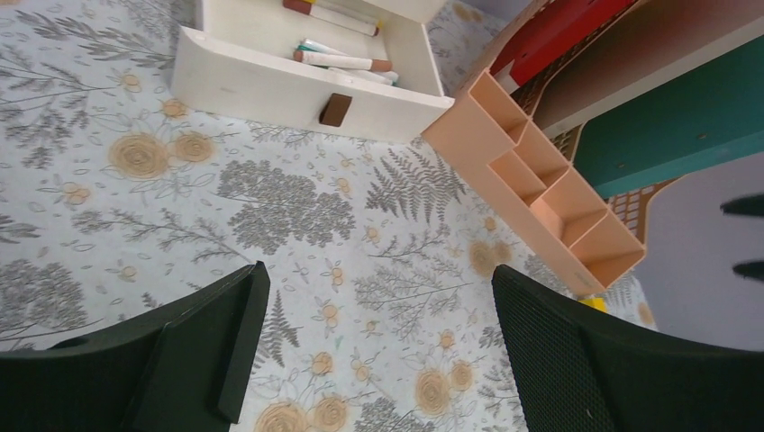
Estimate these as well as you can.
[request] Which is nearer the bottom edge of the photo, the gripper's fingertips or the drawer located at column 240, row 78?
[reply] the gripper's fingertips
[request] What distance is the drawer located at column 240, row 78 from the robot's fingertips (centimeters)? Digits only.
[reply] 24.3
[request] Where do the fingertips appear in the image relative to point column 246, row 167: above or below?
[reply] below
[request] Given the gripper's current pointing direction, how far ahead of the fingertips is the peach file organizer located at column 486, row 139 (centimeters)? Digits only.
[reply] 27.9
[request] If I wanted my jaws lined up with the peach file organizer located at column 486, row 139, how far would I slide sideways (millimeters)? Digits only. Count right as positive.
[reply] 121
